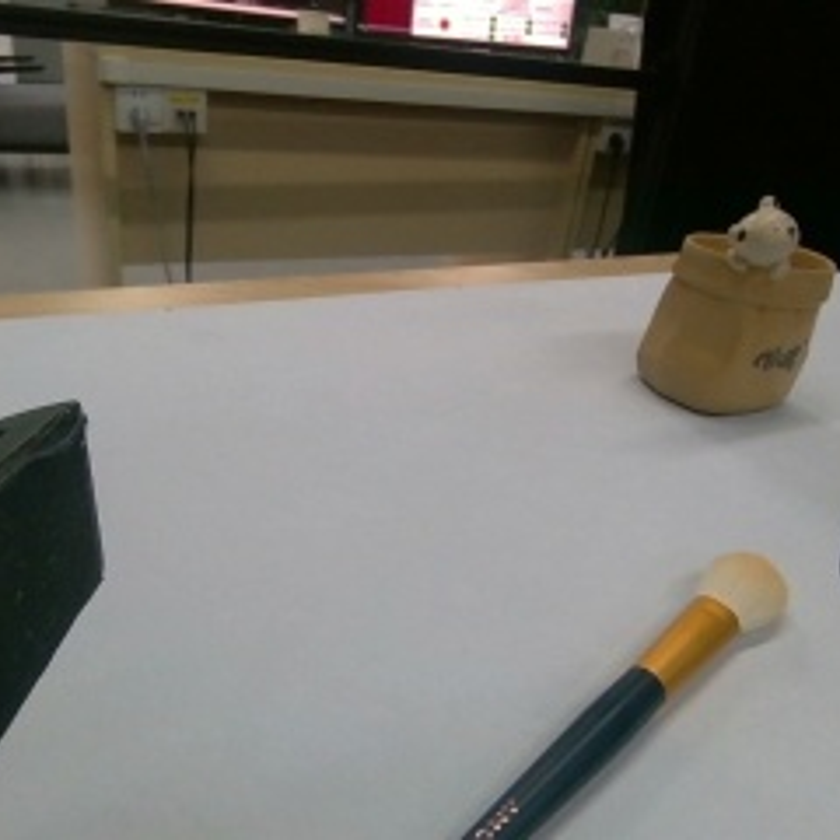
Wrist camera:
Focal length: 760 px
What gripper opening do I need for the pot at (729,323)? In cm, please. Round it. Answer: About 7 cm
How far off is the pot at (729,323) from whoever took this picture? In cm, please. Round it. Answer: About 37 cm
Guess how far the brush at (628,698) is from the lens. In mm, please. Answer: About 197 mm
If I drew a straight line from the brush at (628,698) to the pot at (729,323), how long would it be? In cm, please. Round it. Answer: About 23 cm
